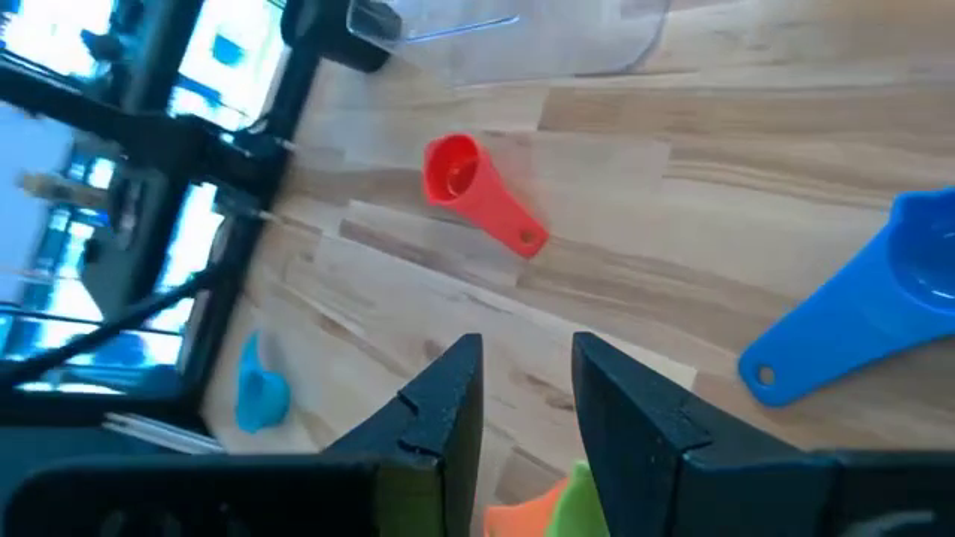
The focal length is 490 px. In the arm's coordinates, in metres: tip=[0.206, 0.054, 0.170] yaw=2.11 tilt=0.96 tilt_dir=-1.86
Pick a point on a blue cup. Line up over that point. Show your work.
Blue cup: at (864, 322)
Spot straight below the gripper: (766, 383)
Offset right in the picture ≈ 0.045 m
Offset up in the picture ≈ 0.022 m
Picture right, in the arm's axes = (cos(yaw), sin(yaw)) = (cos(2.11), sin(2.11)) = (-0.513, 0.858)
Picture up, in the arm's axes = (-sin(yaw), cos(yaw)) = (-0.858, -0.513)
Move = offset right · picture right + offset up · picture up = 0.045 · (-0.513, 0.858) + 0.022 · (-0.858, -0.513) = (-0.042, 0.027) m
Target = tip + move = (0.206, 0.054) + (-0.042, 0.027) = (0.164, 0.081) m
Distance to move = √((-0.042)² + 0.027²) = 0.050 m
Lined up before moving (within 0.02 m)? 0.050 ≥ 0.02, so no
